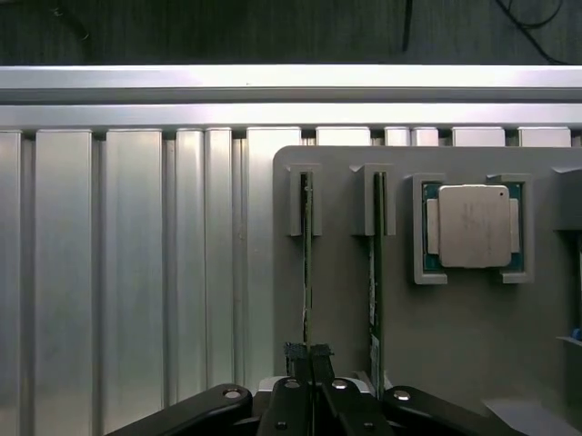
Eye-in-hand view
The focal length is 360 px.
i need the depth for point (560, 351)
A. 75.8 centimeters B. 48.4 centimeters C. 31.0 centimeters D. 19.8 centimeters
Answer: D. 19.8 centimeters
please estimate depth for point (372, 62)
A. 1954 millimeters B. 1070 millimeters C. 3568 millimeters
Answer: B. 1070 millimeters
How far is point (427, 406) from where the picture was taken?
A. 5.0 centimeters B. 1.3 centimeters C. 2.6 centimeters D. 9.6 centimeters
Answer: D. 9.6 centimeters
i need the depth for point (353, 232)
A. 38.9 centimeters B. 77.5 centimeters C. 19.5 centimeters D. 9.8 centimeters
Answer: C. 19.5 centimeters
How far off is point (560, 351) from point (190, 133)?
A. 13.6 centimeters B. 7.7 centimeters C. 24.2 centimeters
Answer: C. 24.2 centimeters
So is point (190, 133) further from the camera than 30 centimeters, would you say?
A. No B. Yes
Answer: A. No
